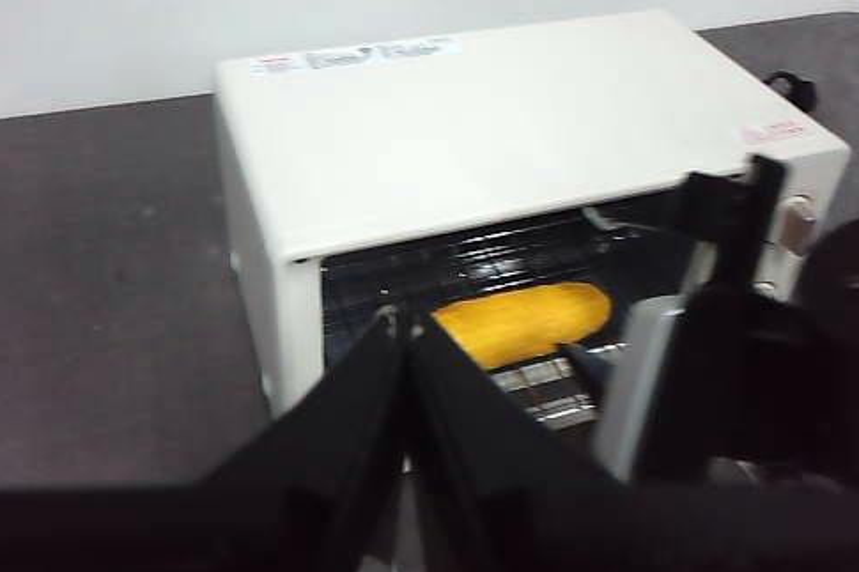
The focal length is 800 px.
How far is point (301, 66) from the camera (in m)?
0.53
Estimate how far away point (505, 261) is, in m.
0.61
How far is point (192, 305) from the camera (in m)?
0.64
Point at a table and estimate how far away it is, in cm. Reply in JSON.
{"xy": [22, 257], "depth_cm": 67.4}
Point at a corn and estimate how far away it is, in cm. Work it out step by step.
Location: (519, 324)
Opposite edges: (519, 291), (532, 358)
Span in the image = √((532 − 519)² + (358 − 291)²) = 68 px
Real span ≈ 4.2 cm
Distance = focal length × real span / span in the image = 800 × 4.2 / 68 = 49.4 cm
